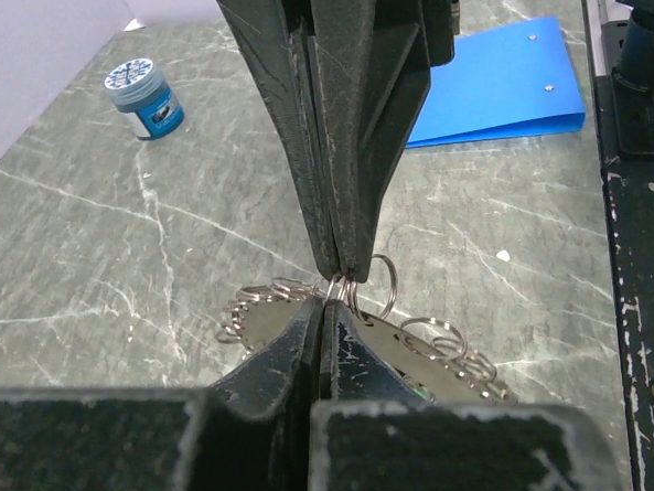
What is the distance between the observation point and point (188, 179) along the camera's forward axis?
0.509 meters

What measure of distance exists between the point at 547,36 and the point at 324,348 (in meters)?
0.488

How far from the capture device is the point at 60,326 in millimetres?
425

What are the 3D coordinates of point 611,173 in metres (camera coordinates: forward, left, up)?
(0.372, -0.229, 0.058)

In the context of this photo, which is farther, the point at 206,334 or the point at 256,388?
the point at 206,334

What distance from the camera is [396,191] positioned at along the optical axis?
421 millimetres

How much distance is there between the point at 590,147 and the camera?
396 millimetres

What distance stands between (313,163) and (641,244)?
303 millimetres

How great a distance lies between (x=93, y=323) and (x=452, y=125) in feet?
1.204

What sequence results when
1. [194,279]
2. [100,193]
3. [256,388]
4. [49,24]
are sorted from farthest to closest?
[49,24]
[100,193]
[194,279]
[256,388]

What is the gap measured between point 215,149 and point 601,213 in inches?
15.15

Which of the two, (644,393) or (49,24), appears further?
(49,24)

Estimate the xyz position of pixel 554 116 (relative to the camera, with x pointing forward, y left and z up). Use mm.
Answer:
(403, -196, 111)

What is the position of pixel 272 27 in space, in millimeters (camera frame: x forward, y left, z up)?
(118, 13, 54)

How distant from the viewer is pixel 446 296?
0.345 m

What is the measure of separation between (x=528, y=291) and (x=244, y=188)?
0.928ft

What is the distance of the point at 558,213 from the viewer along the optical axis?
363mm

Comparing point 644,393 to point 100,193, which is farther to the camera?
point 100,193

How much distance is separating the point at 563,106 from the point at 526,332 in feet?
0.703

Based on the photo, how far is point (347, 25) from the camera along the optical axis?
0.113 metres

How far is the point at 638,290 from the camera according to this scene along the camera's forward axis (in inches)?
12.13

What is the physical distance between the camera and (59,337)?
1.373 ft

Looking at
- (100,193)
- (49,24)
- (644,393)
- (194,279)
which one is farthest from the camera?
(49,24)
